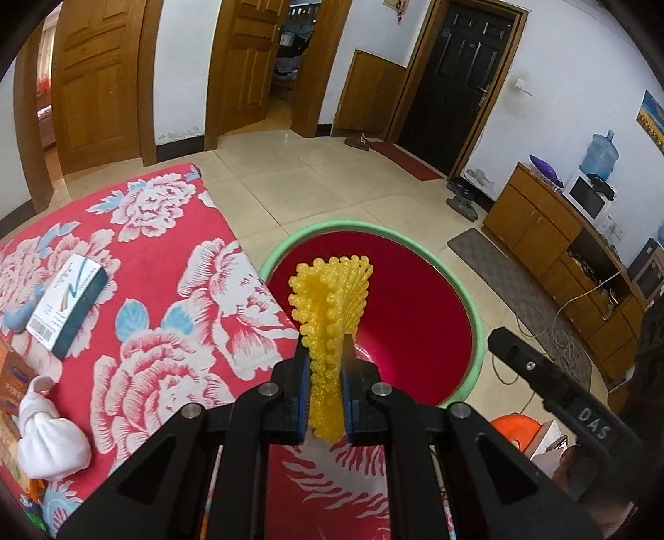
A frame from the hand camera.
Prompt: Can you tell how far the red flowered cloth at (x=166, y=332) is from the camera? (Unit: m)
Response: 0.153

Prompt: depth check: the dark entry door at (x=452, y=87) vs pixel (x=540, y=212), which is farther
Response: dark entry door at (x=452, y=87)

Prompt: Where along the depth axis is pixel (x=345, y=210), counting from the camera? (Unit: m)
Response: 1.317

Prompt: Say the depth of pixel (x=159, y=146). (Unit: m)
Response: 1.215

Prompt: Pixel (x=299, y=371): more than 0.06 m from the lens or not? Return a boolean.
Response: True

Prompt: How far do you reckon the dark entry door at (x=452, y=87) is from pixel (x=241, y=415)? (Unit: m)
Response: 2.787

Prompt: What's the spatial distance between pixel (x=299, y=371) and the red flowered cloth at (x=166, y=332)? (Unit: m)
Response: 0.124

